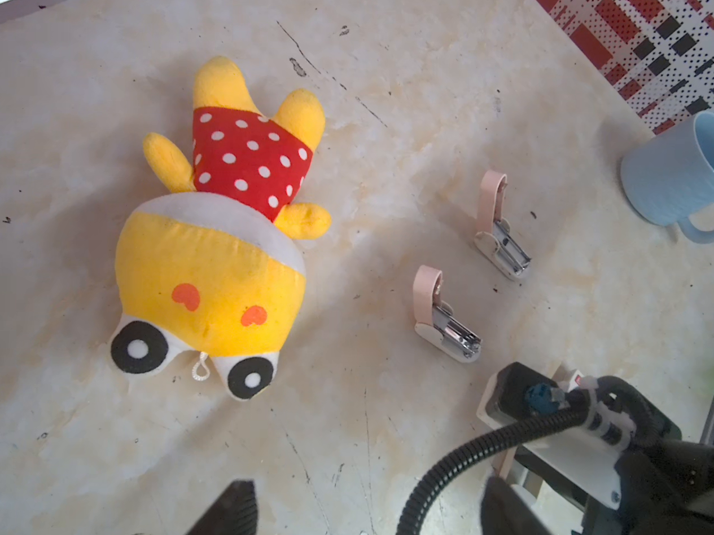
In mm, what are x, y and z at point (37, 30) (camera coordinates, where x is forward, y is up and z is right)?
(322, 177, -255)

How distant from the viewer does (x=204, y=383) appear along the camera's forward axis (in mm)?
275

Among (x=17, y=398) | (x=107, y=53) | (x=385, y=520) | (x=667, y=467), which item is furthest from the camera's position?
(x=107, y=53)

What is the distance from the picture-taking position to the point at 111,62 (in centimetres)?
33.2

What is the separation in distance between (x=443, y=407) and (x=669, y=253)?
37.3 centimetres

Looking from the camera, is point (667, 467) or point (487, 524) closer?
point (487, 524)

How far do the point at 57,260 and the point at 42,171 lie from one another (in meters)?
0.066

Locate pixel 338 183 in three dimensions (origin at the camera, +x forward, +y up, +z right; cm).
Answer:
(36.0, 7.2, -1.6)

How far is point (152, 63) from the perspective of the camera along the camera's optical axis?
34.3 centimetres

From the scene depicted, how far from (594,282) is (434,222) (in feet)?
0.653

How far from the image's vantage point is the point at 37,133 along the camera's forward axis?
0.975ft

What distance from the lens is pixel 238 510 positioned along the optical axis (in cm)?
8.2

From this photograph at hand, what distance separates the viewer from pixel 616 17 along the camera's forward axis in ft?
1.823

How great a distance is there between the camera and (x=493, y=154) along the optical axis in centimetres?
43.1

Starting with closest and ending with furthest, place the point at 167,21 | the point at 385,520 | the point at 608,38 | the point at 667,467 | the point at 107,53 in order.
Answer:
the point at 667,467
the point at 385,520
the point at 107,53
the point at 167,21
the point at 608,38

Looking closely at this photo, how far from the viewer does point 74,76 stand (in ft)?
1.046

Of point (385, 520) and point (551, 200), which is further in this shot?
point (551, 200)

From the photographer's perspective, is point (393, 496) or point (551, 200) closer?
point (393, 496)

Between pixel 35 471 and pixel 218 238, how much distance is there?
17.6 cm

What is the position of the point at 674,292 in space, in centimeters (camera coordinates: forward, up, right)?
(45.1, -3.0, 38.6)

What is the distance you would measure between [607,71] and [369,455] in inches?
25.53

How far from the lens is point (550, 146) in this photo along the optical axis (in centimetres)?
46.2

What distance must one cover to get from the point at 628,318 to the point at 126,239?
48.0 cm
